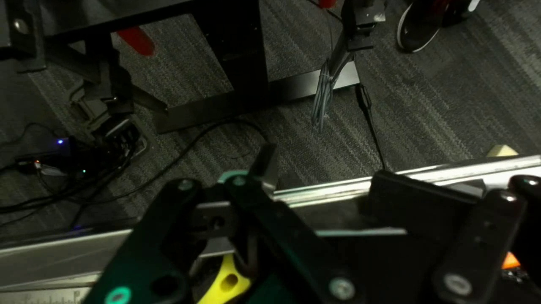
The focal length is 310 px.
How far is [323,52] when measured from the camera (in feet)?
3.442
